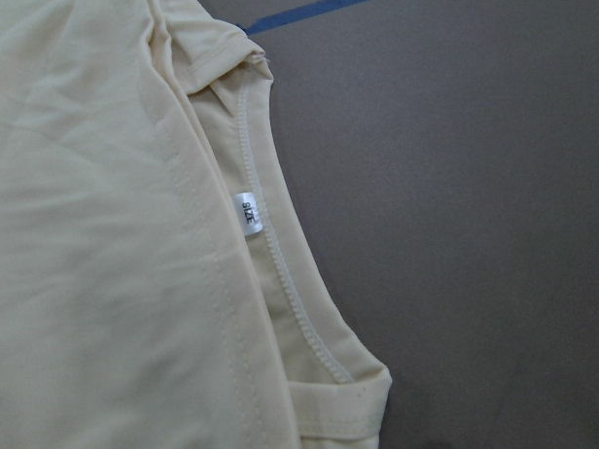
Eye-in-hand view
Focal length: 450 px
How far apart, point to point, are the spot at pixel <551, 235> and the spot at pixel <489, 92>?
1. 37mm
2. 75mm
2. 75mm
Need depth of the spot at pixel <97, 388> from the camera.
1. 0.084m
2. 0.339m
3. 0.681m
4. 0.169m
4. 0.169m
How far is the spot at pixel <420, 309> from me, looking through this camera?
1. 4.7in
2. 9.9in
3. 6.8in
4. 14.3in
3. 6.8in
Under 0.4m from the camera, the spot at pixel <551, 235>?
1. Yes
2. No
1. Yes
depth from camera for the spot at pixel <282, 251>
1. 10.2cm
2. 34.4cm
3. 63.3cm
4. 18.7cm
4. 18.7cm
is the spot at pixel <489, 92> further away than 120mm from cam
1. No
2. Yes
2. Yes
